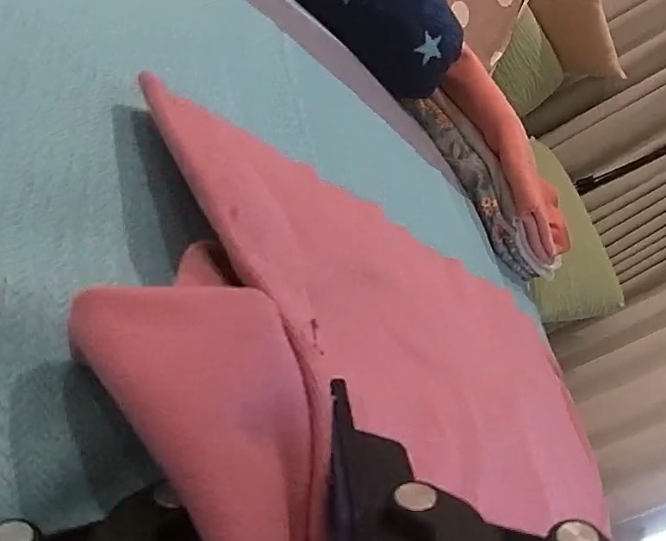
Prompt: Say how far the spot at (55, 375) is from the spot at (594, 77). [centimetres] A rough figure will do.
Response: around 176 centimeters

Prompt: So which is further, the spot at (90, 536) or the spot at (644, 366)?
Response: the spot at (644, 366)

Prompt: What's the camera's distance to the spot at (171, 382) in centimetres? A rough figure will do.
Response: around 9 centimeters

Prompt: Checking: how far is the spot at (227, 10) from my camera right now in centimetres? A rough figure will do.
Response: around 21 centimeters

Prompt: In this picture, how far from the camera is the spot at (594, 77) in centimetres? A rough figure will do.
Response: around 146 centimeters

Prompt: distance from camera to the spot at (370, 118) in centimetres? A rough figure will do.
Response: around 31 centimeters

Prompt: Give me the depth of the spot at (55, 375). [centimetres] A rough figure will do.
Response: around 8 centimeters

